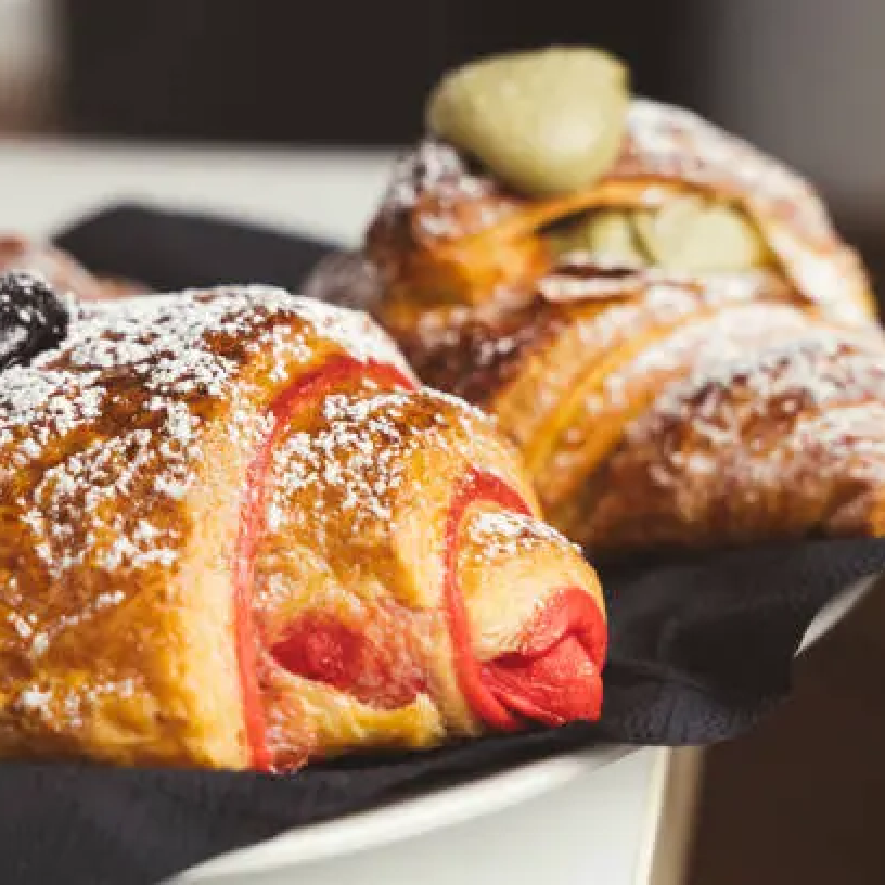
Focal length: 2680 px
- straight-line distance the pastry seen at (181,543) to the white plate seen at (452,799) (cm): 4.7
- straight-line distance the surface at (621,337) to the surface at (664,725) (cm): 11.6
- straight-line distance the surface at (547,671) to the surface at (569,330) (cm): 11.2
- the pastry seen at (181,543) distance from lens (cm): 34.1
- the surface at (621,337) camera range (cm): 45.9
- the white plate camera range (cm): 33.3
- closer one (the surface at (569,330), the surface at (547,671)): surface at (547,671)
